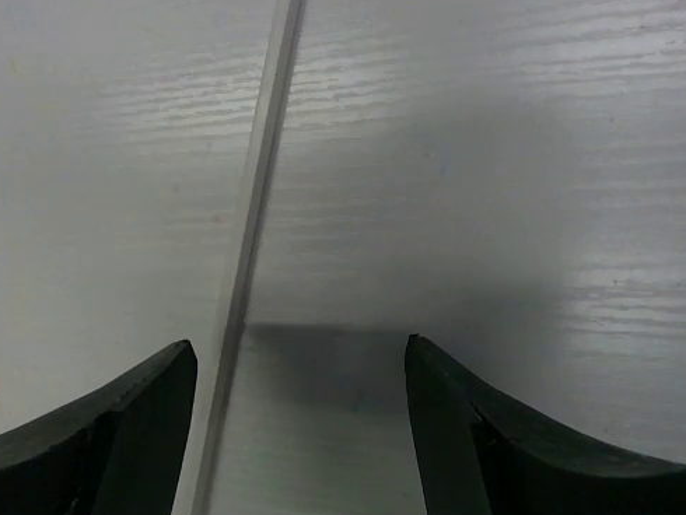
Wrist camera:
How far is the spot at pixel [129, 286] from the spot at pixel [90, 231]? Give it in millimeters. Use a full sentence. The actual distance between the spot at pixel [129, 286] and the spot at pixel [90, 231] is close to 21 millimeters.
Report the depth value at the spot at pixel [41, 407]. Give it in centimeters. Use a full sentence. The spot at pixel [41, 407] appears at a camera distance of 19 centimeters.
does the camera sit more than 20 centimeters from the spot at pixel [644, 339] no
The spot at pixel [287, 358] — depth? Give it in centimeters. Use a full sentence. The range from the camera to the spot at pixel [287, 358] is 16 centimeters.
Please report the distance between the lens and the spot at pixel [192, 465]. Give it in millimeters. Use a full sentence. The camera is separated from the spot at pixel [192, 465] by 177 millimeters.
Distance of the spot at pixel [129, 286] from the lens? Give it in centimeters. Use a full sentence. The spot at pixel [129, 286] is at a depth of 17 centimeters.
